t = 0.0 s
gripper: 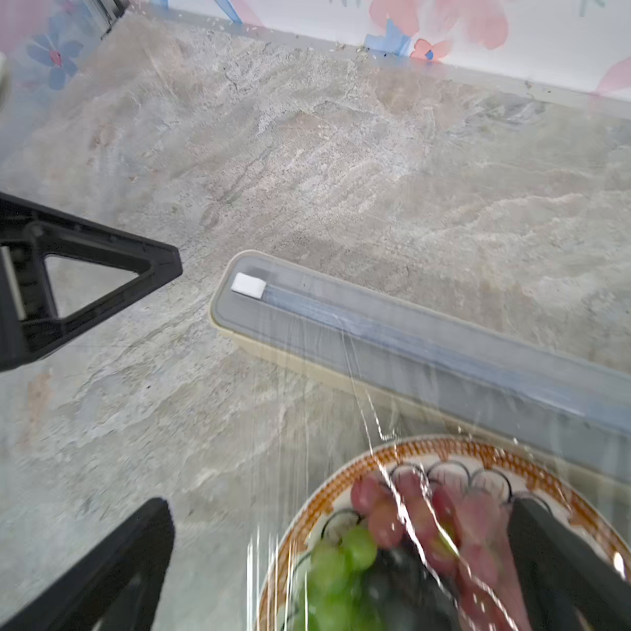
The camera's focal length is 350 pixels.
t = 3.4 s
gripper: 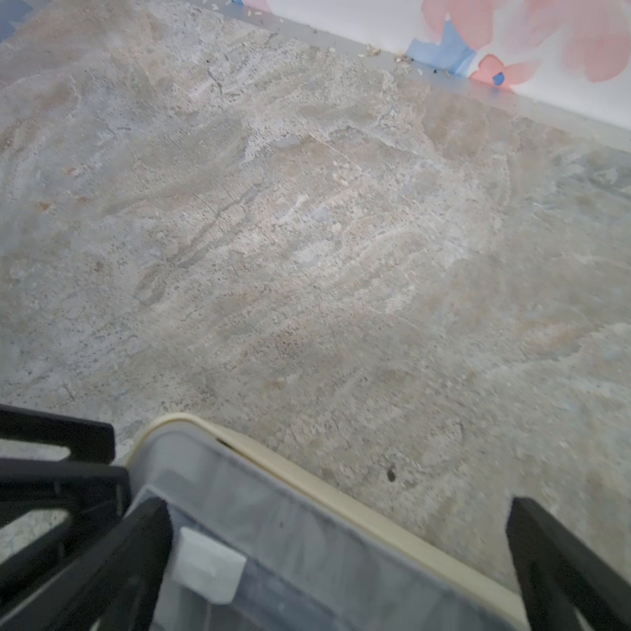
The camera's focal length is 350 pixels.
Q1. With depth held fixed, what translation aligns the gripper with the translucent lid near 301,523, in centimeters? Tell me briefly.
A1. Approximately 1.4 cm to the left and 0.8 cm down.

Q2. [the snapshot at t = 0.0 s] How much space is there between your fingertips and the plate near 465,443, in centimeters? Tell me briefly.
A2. Around 13.3 cm to the plate near 465,443.

